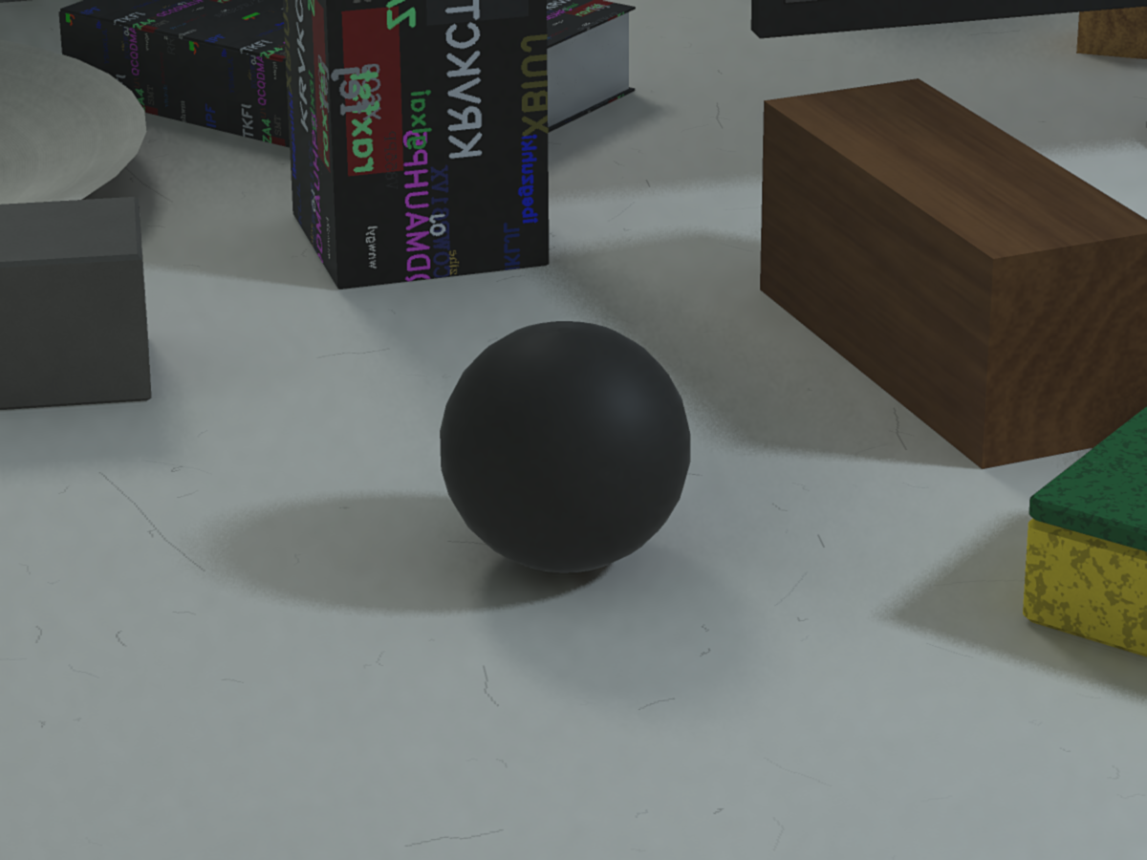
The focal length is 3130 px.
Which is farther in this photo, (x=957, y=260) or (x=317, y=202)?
(x=317, y=202)

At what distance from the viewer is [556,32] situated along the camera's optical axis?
1.154 m

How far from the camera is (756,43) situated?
124.9cm

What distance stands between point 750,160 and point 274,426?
27.3 centimetres

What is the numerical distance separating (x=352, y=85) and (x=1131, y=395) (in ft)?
0.872

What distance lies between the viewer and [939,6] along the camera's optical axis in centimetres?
103.0

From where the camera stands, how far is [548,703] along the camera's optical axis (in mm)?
773

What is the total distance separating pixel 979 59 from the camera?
1.229 metres

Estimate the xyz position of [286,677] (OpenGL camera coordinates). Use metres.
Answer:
(-0.072, -0.062, -0.785)

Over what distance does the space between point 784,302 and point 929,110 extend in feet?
0.251

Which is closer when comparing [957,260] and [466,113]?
[957,260]

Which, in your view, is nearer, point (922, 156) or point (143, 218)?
point (922, 156)

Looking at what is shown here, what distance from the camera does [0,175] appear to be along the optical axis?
1.102 m

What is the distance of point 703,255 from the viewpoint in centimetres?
104.3

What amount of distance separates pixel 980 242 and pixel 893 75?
346mm

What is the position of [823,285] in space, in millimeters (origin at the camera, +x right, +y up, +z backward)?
(77, 45, -970)

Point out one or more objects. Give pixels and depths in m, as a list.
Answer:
- ball [565,446]: 0.796 m

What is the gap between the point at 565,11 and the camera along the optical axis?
1.177 metres
